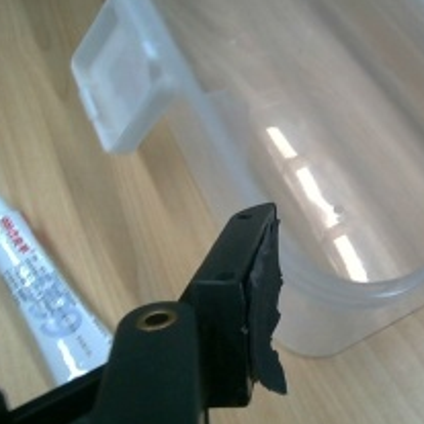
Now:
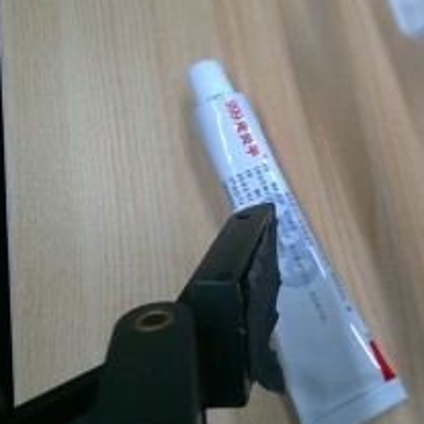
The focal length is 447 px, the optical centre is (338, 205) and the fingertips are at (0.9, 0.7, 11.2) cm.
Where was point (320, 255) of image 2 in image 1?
[86, 309]
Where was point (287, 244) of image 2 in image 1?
[56, 307]
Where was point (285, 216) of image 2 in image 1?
[52, 288]
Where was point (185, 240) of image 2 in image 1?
out of view
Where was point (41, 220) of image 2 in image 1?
out of view
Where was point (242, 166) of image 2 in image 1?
[15, 261]
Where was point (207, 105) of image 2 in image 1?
out of view
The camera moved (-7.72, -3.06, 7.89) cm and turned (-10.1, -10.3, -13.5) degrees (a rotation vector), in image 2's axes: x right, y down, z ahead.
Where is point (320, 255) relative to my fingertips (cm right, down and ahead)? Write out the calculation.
Same point in image 1: (86, 309)
Lens distortion: small
With the camera's turn undone = (86, 309) rotated by (10.1, 10.3, 13.5) degrees = (179, 177)
Shift in x = 179 - 320 = -141 px
Pixels from centre = 179 - 338 = -159 px
Depth = (focal length · move right - pixels from centre · move ahead) / shift = (447 · (-7.72) - (-159) · 7.89) / (-141) = (-3450.84 - (-1254.51)) / (-141) = -2196.33 / (-141) = 15.6 cm
Right of the camera = (x - centre x) · depth / focal length = (320 - 338) · 15.6 / 447 = -0.6 cm
Down from the camera = (y - centre y) · depth / focal length = (255 - 205) · 15.6 / 447 = 1.7 cm
Offset = (right, down, depth) - fingertips = (-0.6, 1.7, 15.6) - (0.9, 0.7, 11.2) = (-1.5, 1.0, 4.4) cm
Between the fingers? no
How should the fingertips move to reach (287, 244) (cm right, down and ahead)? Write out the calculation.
Same point in image 1: (56, 307)
Lens distortion: small
With the camera's turn undone = (56, 307) rotated by (10.1, 10.3, 13.5) degrees = (155, 169)
Shift in x = 155 - 287 = -132 px
Pixels from centre = 155 - 338 = -183 px
Depth = (focal length · move right - pixels from centre · move ahead) / shift = (447 · (-7.72) - (-183) · 7.89) / (-132) = (-3450.84 - (-1443.87)) / (-132) = -2006.97 / (-132) = 15.2 cm
Right of the camera = (x - centre x) · depth / focal length = (287 - 338) · 15.2 / 447 = -1.7 cm
Down from the camera = (y - centre y) · depth / focal length = (244 - 205) · 15.2 / 447 = 1.3 cm
Offset = (right, down, depth) - fingertips = (-1.7, 1.3, 15.2) - (0.9, 0.7, 11.2) = (-2.6, 0.6, 4.0) cm
Between the fingers? no
